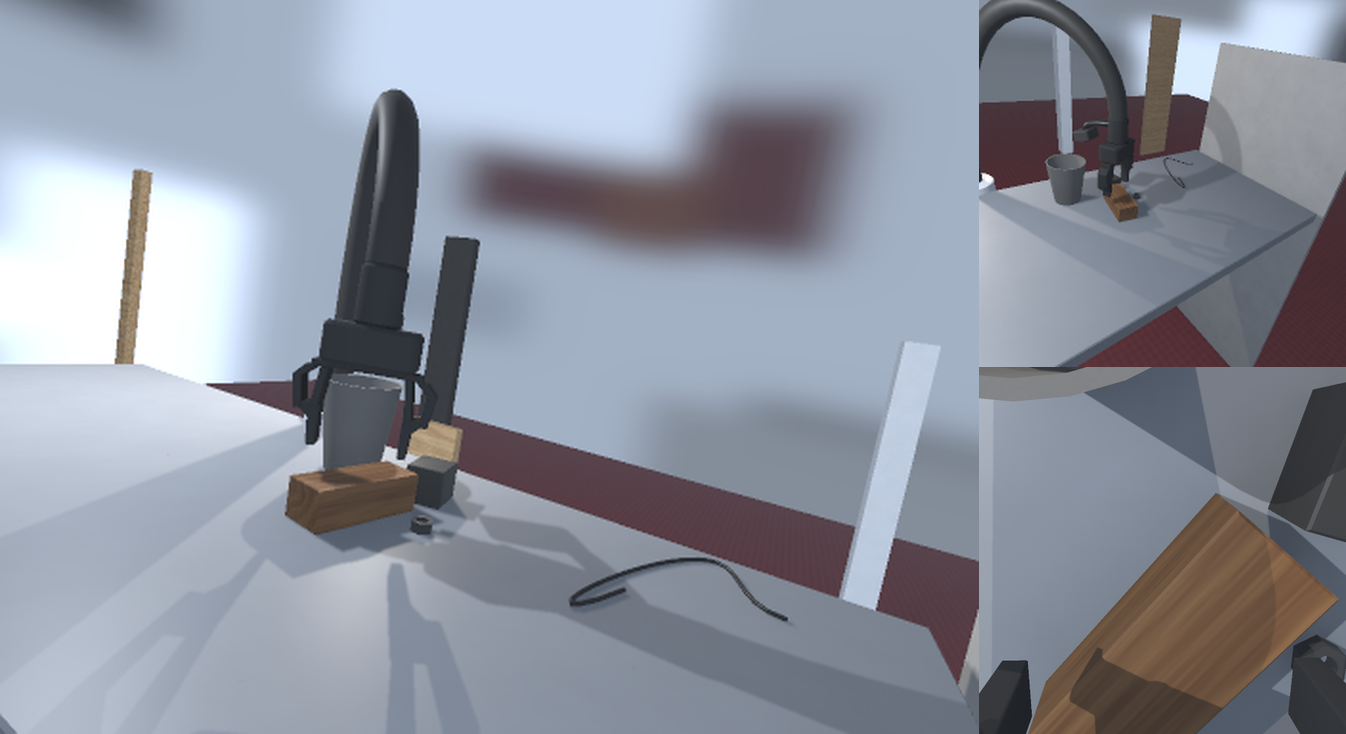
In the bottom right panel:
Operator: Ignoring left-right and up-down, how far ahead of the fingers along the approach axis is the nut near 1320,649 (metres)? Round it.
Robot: 0.05 m
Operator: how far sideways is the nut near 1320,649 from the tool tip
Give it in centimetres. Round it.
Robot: Right by 7 cm
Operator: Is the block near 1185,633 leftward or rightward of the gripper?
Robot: Right
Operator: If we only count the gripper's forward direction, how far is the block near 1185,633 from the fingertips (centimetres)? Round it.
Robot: 2 cm
